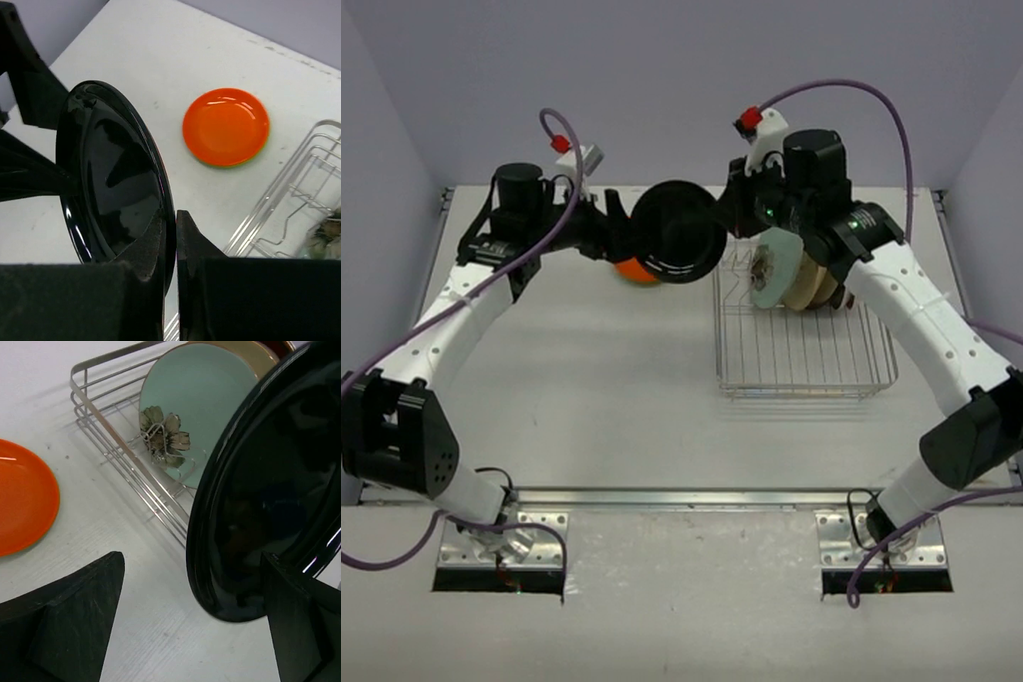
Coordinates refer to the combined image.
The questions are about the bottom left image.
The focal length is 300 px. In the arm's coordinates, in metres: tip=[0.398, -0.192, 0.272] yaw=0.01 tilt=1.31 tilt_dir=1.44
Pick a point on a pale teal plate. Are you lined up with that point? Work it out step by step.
Pale teal plate: at (193, 408)
Going straight down, the gripper lands at: (190, 557)
Offset right in the image ~ 0.074 m
Offset up in the image ~ 0.266 m
Image right, in the arm's axes = (cos(yaw), sin(yaw)) = (cos(0.01), sin(0.01)) = (1.000, 0.010)
Image up, in the arm's axes = (-sin(yaw), cos(yaw)) = (-0.010, 1.000)
Move = offset right * image right + offset up * image up = 0.074 * (1.000, 0.010) + 0.266 * (-0.010, 1.000) = (0.071, 0.267) m
Target = tip + move = (0.398, -0.192) + (0.071, 0.267) = (0.469, 0.075) m
Length of the move = sqrt(0.071**2 + 0.267**2) = 0.276 m
Lined up (within 0.02 m)? 0.276 >= 0.02, so no
